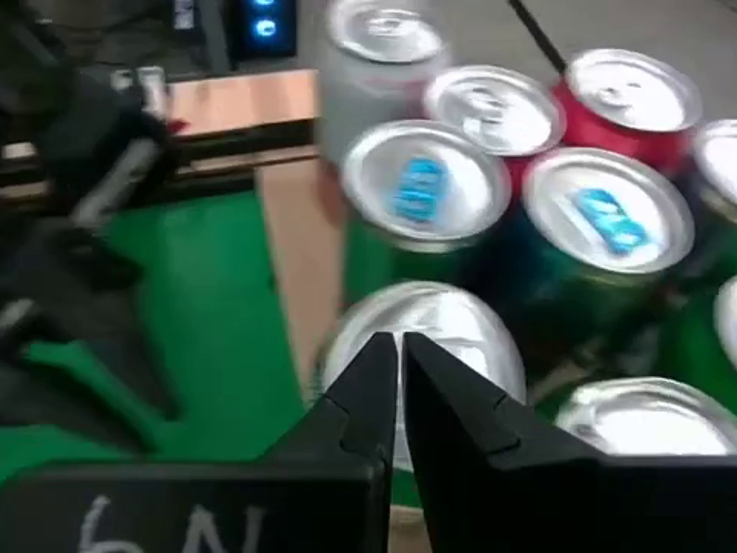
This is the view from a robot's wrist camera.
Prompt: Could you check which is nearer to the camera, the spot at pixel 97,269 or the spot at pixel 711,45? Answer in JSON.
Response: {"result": "spot at pixel 97,269"}

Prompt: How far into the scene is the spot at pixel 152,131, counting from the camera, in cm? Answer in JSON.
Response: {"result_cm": 19.8}

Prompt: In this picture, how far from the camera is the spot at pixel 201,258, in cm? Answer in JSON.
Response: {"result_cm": 46.0}

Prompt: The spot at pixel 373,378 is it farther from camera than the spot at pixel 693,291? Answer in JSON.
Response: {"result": false}

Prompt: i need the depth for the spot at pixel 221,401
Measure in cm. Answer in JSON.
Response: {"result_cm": 39.3}

